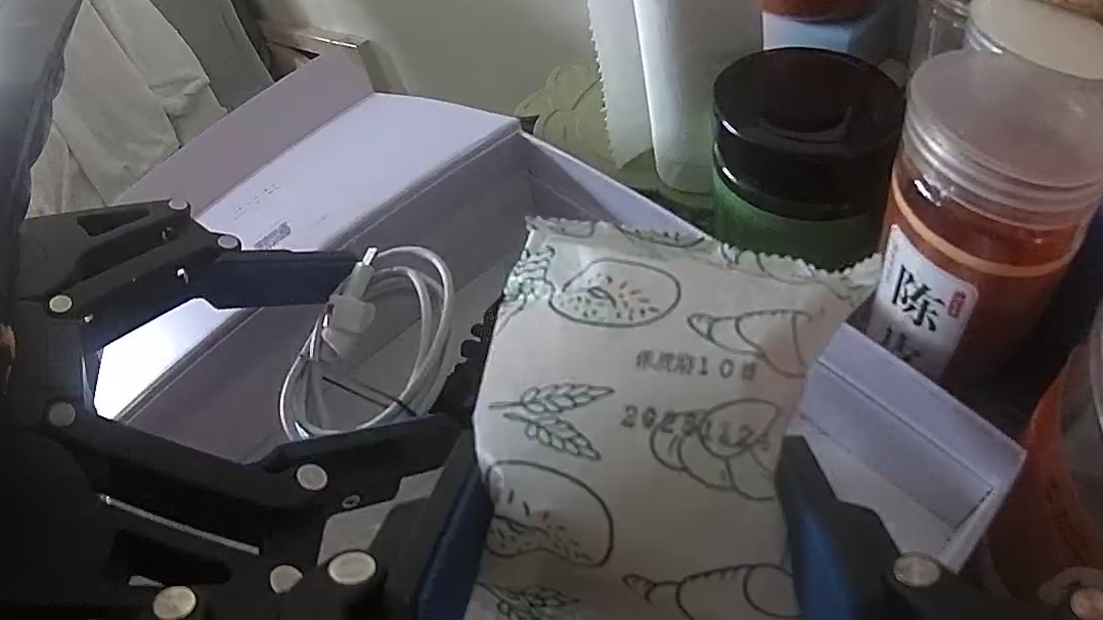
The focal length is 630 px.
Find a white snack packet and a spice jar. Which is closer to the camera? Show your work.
White snack packet: pixel (666, 413), depth ≈ 10.0 cm
Spice jar: pixel (983, 239), depth ≈ 13.9 cm
Comparison: 10.0 < 13.9
Closer: white snack packet
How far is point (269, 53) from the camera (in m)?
0.88
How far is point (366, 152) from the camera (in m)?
0.29
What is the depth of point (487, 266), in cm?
27.8
